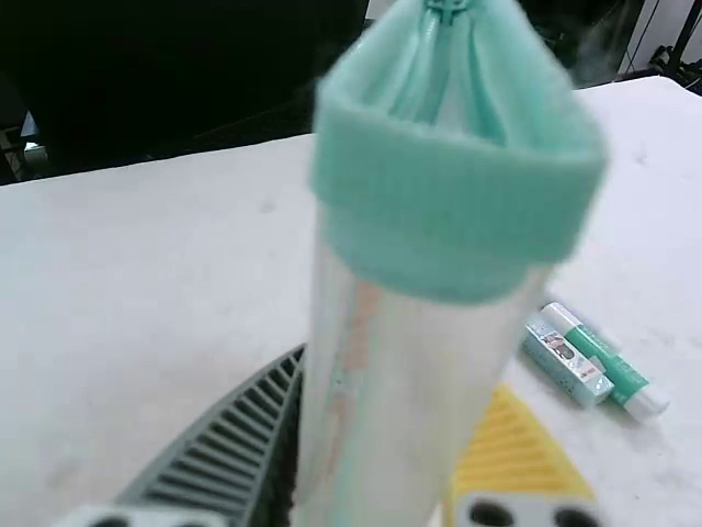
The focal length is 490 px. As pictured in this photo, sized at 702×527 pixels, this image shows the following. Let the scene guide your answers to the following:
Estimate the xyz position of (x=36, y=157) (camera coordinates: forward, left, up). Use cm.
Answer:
(62.5, 39.5, 13.2)

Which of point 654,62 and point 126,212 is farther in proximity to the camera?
point 654,62

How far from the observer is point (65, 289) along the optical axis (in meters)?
0.311

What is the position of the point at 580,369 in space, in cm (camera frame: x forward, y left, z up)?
(25.7, -11.9, -5.5)

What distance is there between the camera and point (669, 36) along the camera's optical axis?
2.197m

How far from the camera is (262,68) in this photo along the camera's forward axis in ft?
2.006

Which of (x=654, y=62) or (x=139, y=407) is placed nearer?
(x=139, y=407)

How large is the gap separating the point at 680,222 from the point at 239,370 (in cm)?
34.8

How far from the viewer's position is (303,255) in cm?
33.9

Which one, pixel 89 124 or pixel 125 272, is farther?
pixel 89 124

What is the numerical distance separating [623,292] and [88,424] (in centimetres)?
32.2

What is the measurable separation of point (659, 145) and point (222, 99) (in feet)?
1.595

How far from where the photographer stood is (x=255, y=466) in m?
0.088

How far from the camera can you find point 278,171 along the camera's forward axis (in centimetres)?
41.3

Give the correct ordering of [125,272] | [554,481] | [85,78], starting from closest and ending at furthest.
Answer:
1. [554,481]
2. [125,272]
3. [85,78]

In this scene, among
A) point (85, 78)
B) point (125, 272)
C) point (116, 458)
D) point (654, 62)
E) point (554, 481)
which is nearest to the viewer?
point (554, 481)

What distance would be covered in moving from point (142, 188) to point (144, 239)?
65 mm

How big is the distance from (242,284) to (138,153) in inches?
16.10

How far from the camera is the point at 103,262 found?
0.328 meters

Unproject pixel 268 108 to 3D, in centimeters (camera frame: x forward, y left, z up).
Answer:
(66.2, 11.0, 20.6)

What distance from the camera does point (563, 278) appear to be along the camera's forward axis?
0.332 meters

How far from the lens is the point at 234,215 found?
36.8 centimetres

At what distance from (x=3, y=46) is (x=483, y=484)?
619 mm
